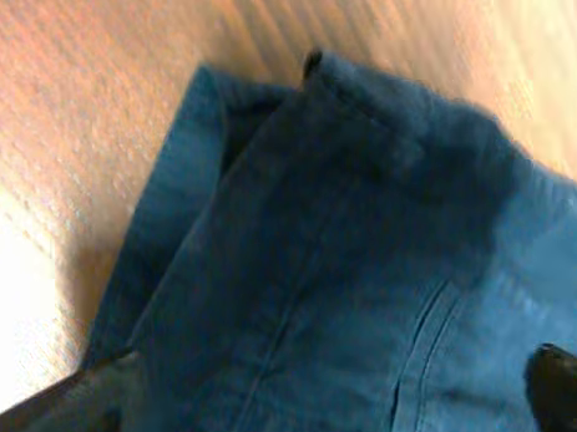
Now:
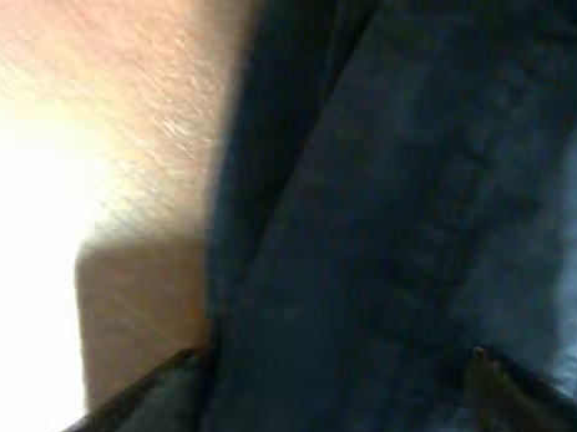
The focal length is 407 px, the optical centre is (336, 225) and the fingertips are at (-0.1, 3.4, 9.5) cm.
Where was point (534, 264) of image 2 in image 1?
[356, 312]
